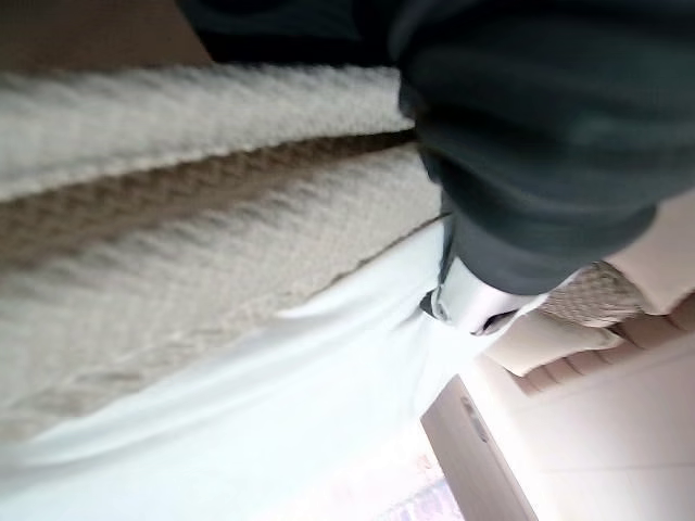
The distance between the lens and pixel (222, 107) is 7 cm.
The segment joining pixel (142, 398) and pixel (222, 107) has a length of 9 cm.
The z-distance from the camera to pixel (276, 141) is 8 cm.
